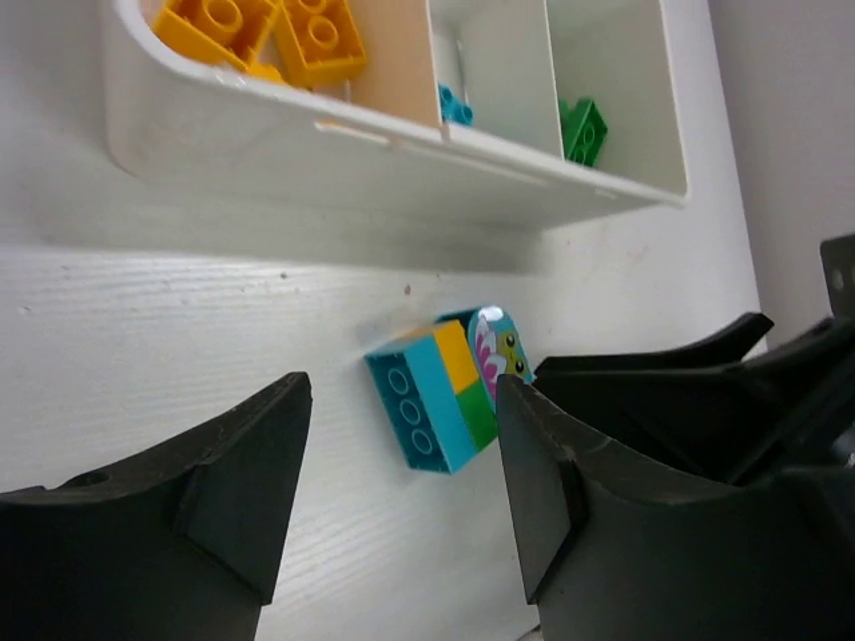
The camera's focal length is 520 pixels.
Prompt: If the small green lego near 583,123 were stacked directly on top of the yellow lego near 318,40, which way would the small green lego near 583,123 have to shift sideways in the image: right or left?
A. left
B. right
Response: A

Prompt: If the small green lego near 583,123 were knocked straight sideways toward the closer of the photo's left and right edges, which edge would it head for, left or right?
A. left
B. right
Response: B

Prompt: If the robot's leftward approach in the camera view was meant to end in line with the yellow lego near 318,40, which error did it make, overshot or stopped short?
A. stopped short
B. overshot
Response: A

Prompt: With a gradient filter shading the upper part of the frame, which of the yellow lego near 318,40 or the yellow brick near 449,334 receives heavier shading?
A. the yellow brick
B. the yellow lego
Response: B

